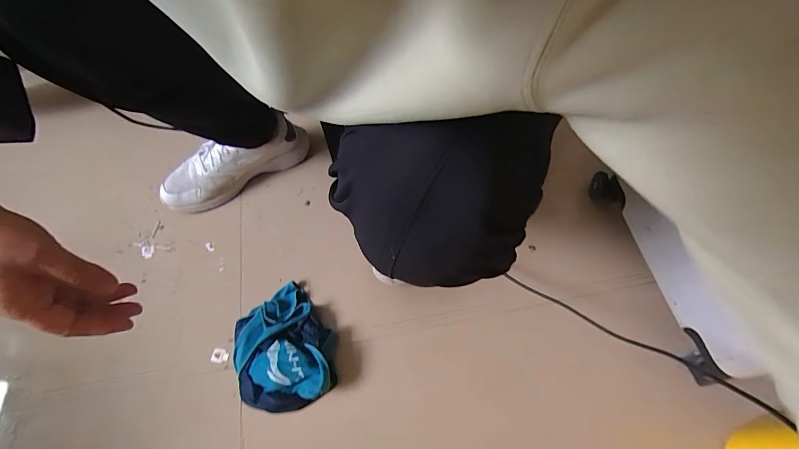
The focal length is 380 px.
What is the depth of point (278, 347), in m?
0.524
